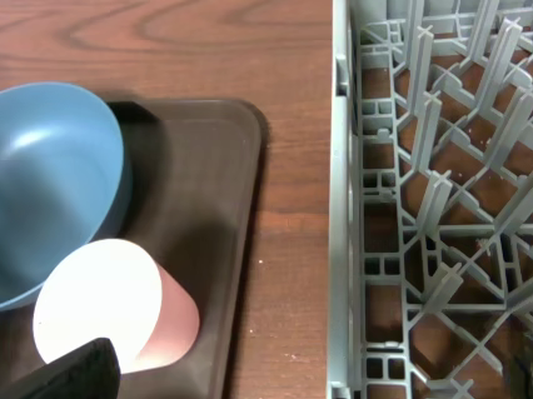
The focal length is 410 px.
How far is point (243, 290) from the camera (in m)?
0.306
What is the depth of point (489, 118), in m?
0.320
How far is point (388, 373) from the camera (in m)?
0.256
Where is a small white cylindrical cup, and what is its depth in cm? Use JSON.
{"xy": [111, 298], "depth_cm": 22.4}
